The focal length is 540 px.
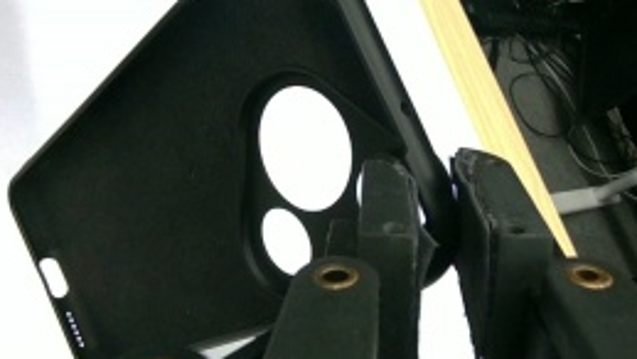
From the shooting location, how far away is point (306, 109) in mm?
379

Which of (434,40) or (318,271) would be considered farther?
(434,40)

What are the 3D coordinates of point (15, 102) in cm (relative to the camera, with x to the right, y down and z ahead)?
(-15.0, -3.9, 28.7)

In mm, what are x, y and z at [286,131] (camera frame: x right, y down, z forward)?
(-20, -32, 362)

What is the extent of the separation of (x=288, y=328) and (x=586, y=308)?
0.04 m

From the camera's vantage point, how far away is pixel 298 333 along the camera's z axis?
0.204 ft

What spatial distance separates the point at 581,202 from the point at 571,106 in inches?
15.66

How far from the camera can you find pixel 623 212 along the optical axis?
1749mm

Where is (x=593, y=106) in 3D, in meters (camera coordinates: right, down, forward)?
(0.898, -0.236, 1.633)

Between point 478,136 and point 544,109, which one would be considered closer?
point 478,136

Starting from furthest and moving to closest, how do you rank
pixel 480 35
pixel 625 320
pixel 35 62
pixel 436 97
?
pixel 480 35 > pixel 436 97 > pixel 35 62 > pixel 625 320

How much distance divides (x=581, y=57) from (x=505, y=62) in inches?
11.11

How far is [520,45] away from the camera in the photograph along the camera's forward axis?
6.116 feet

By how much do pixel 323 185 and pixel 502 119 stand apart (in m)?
0.26

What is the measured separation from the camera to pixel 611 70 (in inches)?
63.47

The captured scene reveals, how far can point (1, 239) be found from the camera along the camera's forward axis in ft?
0.85

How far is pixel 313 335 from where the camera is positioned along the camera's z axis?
0.202 feet

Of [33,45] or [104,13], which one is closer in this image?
[33,45]

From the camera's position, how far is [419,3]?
1.651ft

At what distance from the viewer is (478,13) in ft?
5.49

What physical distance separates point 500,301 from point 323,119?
315mm

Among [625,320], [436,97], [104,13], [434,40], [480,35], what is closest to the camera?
[625,320]

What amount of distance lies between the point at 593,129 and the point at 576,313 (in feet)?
6.81
